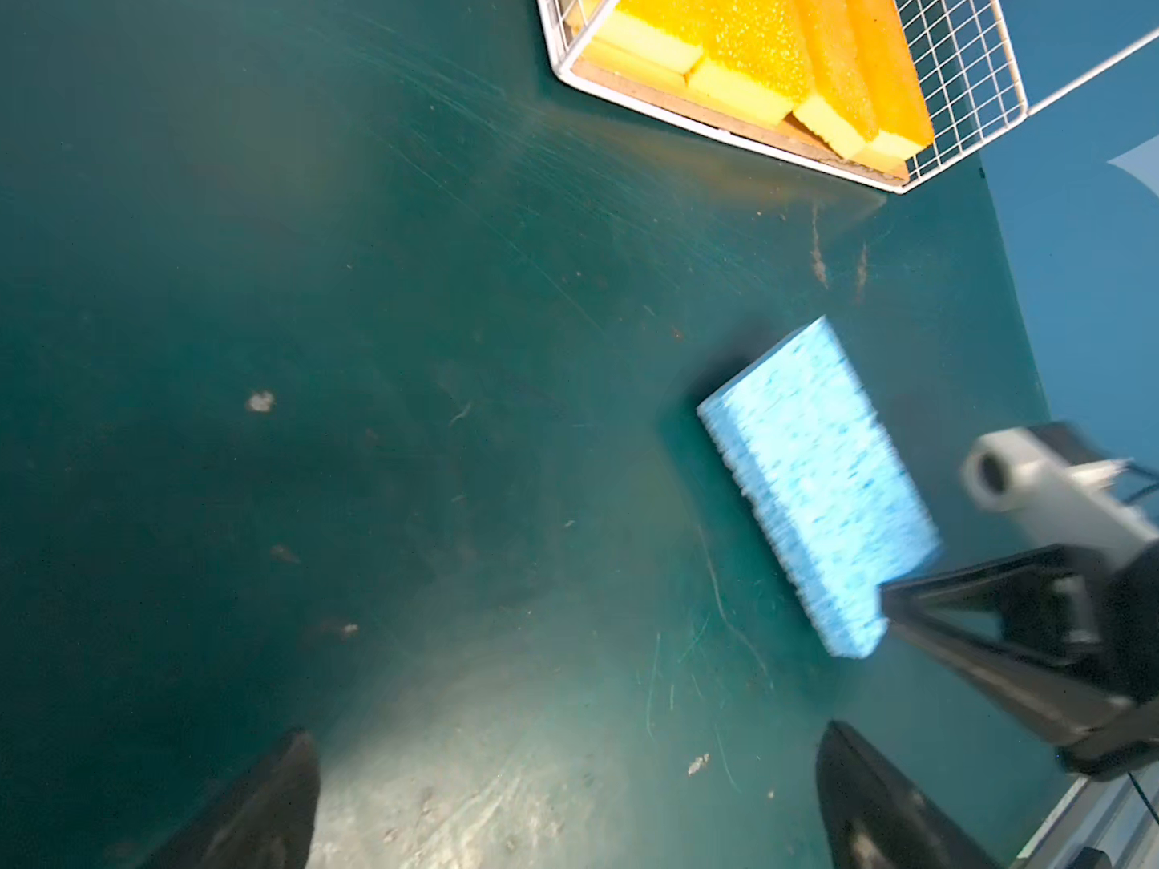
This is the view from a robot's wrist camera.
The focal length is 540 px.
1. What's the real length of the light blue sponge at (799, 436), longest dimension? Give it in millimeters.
Roughly 106 millimeters at its longest.
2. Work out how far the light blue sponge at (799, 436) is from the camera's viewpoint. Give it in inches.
Looks like 8.9 inches.
